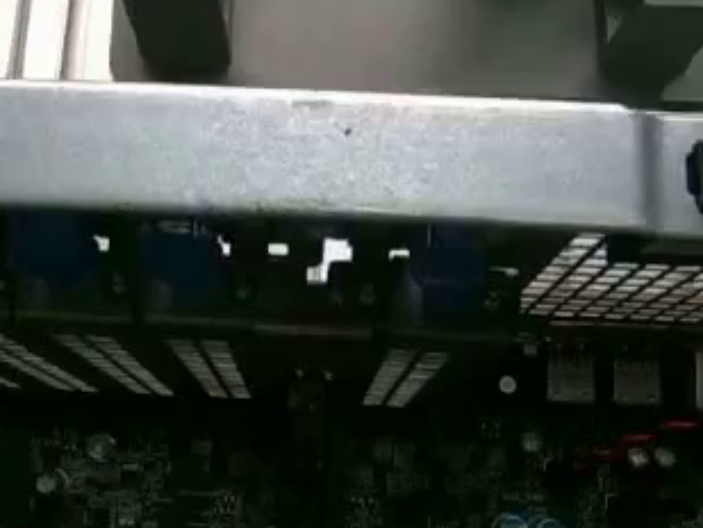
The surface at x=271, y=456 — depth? It's roughly 247mm from the lens.
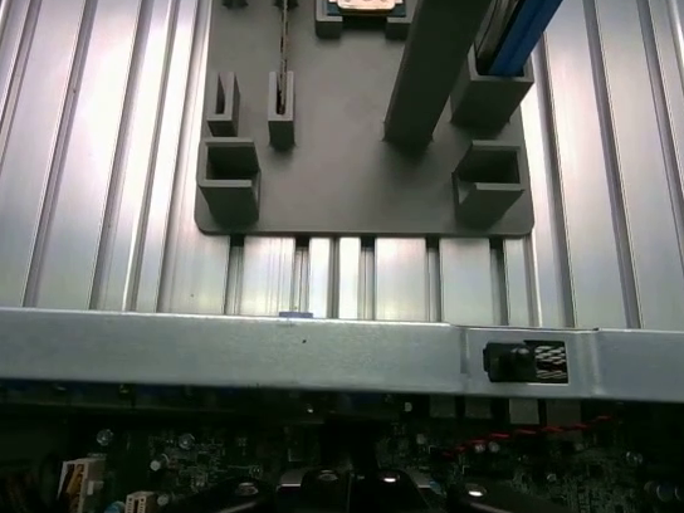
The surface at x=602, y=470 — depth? It's roughly 251mm from the lens.
